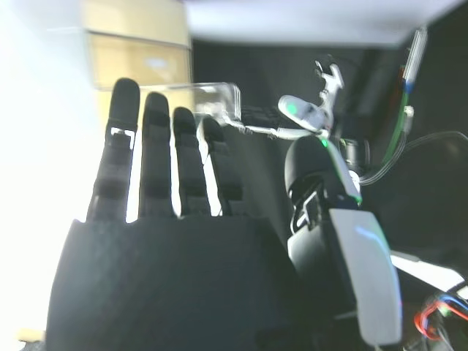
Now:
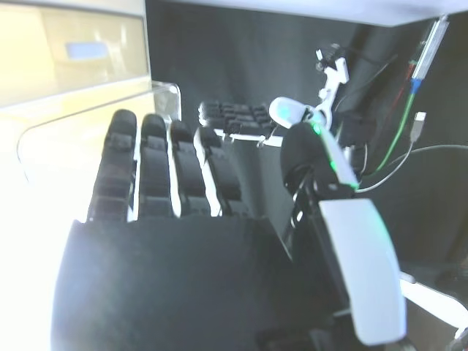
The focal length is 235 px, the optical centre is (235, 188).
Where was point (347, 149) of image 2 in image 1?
[349, 144]
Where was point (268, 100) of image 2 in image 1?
hidden
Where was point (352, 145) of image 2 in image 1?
[353, 141]
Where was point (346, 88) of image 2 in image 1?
[360, 101]
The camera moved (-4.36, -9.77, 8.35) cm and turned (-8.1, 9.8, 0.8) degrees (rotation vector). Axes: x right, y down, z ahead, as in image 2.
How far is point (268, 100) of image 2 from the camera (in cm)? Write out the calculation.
In image 1: hidden, so can't triangulate
Depth by eye ~ 68.2 cm
